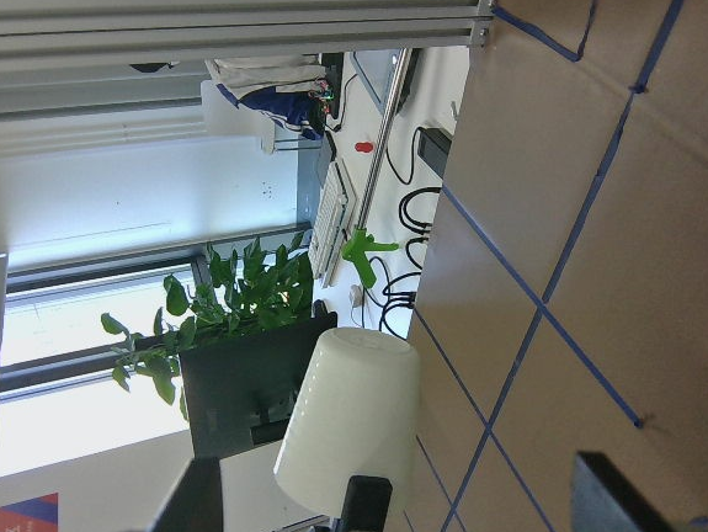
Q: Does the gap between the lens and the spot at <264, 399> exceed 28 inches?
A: Yep.
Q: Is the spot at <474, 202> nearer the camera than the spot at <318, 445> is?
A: Nope.
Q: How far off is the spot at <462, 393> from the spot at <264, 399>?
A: 21.8 inches.
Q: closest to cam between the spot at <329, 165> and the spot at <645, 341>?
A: The spot at <645, 341>.
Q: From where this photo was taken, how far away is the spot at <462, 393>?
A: 33.2 inches.
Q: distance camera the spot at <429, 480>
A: 40.4 inches.
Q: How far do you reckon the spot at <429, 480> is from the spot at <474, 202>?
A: 21.9 inches.
